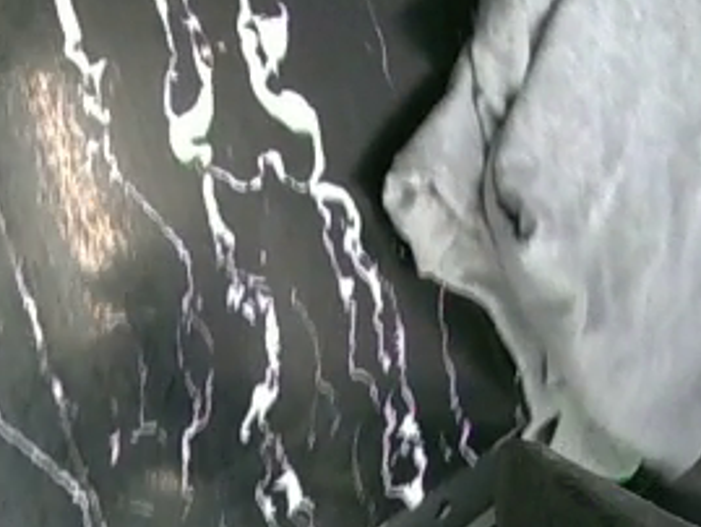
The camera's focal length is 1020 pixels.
Prompt: How far is pixel [168, 9] from where the picture was taken?
Response: ~334 millimetres

Prompt: How far would I have to move to get from pixel [697, 520] to pixel [574, 361] in a straight line?
Response: ~105 millimetres

Prompt: How far back from the lens is pixel [71, 196]?
Response: ~312 millimetres

Prompt: camera to pixel [574, 361] distance pls
Response: ~441 millimetres

Prompt: How much distance separates the camera from pixel [697, 520]?
Response: ~477 millimetres

